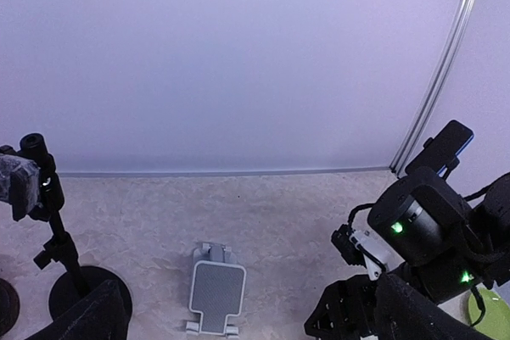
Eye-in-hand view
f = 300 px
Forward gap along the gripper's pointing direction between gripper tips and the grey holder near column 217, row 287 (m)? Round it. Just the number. 0.17
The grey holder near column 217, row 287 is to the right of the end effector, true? Nope
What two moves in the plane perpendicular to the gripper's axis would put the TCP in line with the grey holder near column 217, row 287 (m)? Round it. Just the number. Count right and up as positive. -0.04, -0.22
